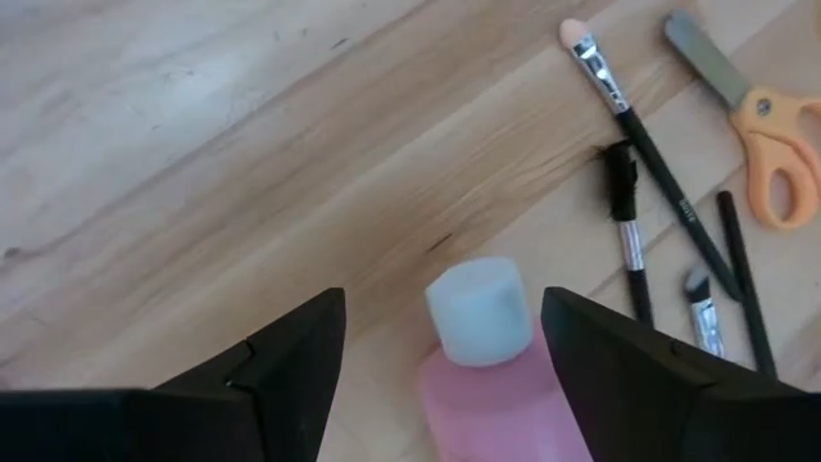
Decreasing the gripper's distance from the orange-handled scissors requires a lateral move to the right.
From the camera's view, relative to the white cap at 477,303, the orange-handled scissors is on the right.
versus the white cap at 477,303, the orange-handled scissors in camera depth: farther
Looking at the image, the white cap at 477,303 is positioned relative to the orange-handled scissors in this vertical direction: down.
